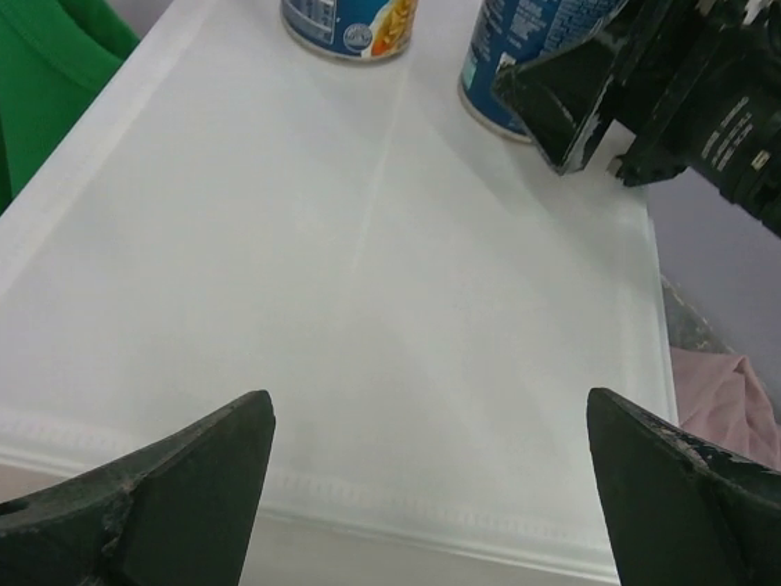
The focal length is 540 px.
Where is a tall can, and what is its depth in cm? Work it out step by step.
Location: (359, 31)
Edges: (288, 31), (411, 31)
Apparent span = 411 − 288 = 123 px
Actual span ≈ 7.5 cm
Distance = focal length × actual span ÷ apparent span = 540 × 7.5 ÷ 123 = 32.9 cm
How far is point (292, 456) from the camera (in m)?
0.200
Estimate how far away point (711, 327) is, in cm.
77.9
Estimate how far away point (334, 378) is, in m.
0.221
